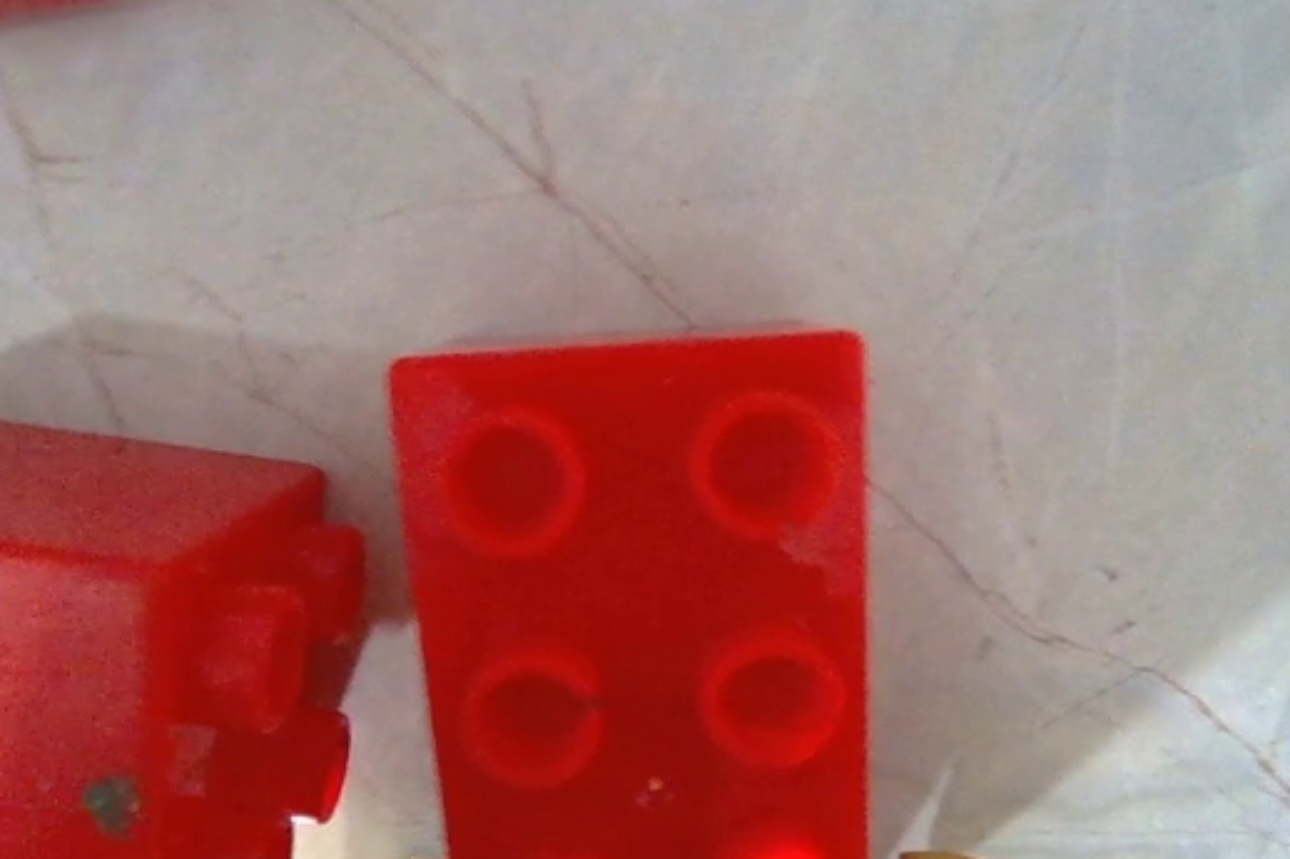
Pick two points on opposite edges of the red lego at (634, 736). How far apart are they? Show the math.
True span: about 3.0 cm
Edge pixels: (437, 742), (868, 731)
Apparent span = sqrt((868 - 437)^2 + (742 - 731)^2) = 431 px
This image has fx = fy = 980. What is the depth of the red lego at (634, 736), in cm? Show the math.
Distance = focal length * true span / apparent span = 980 * 3.0 / 431 = 6.8 cm
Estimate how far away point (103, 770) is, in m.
0.054
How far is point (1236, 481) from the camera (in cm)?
8.8
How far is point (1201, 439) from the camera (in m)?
0.086
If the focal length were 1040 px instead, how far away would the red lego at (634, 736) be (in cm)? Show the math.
Distance = focal length * true span / apparent span = 1040 * 3.0 / 431 = 7.2 cm
